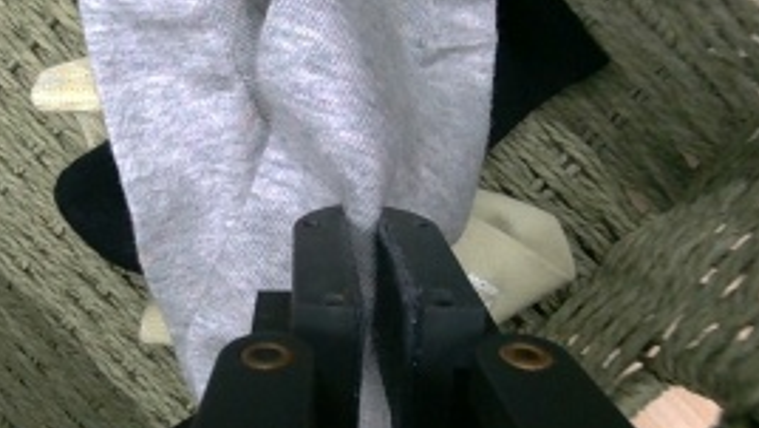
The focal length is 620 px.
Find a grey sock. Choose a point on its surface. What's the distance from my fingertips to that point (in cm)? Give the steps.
Where the fingertips would meet: pixel (353, 256), depth ≈ 11.2 cm
Grey sock: pixel (273, 80), depth ≈ 11.8 cm
Ahead = object depth - fingertip depth = 11.8 - 11.2 = 0.6 cm
Right of the fingertips ≈ -1.5 cm
Down from the fingertips ≈ -3.3 cm
Total distance = sqrt(ahead^2 + right^2 + down^2) = sqrt(0.6^2 + (-1.5)^2 + (-3.3)^2) = 3.7 cm
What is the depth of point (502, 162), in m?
0.20
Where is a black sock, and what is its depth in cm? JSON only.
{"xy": [539, 38], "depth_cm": 18.3}
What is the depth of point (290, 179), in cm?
13.3
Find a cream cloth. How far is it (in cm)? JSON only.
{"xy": [514, 245], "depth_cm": 18.2}
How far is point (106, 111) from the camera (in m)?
0.15
